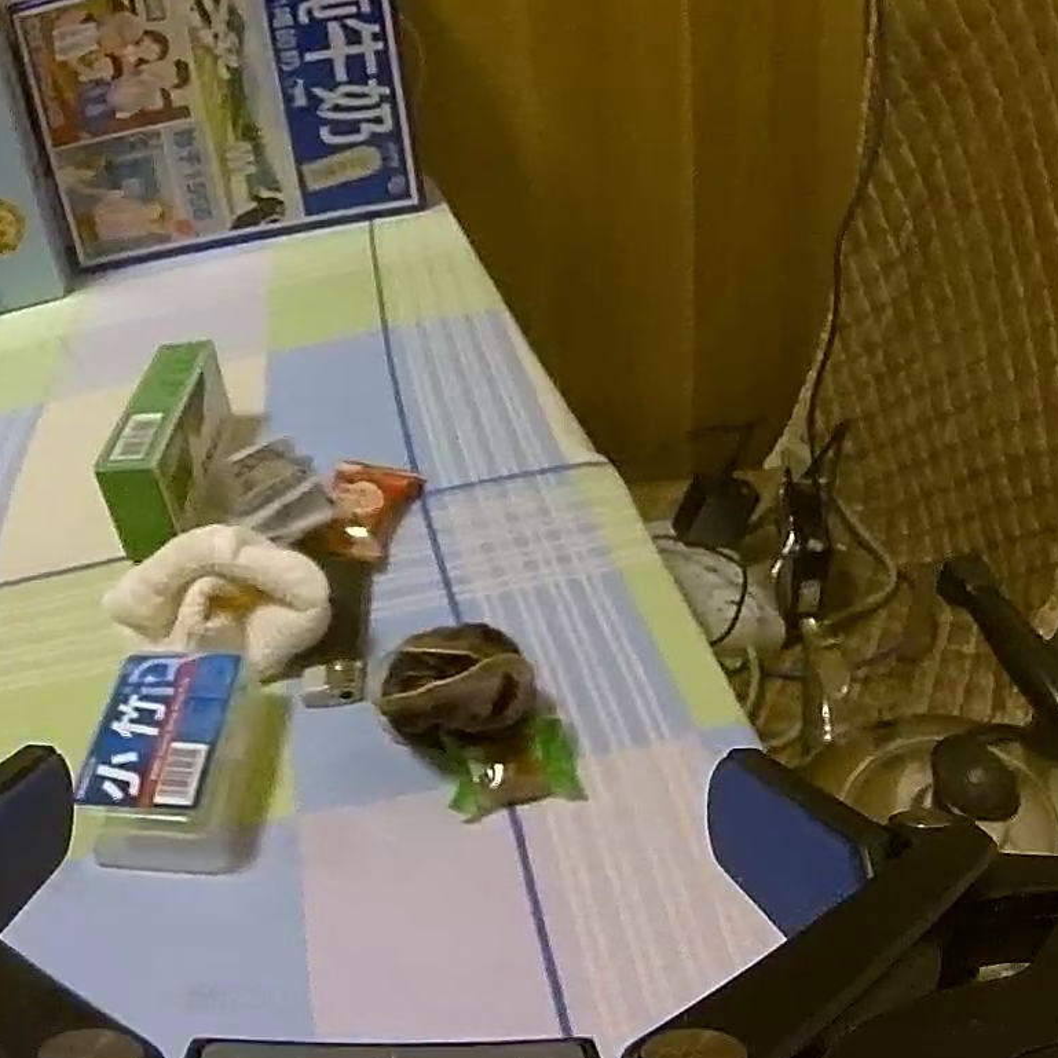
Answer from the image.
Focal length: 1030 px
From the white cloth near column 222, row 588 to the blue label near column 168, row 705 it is 5.7 centimetres.
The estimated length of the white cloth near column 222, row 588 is 8.1 centimetres.
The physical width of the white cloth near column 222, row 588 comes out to 5.1 centimetres.
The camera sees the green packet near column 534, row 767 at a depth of 34.6 centimetres.
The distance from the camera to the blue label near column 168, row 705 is 36.7 centimetres.
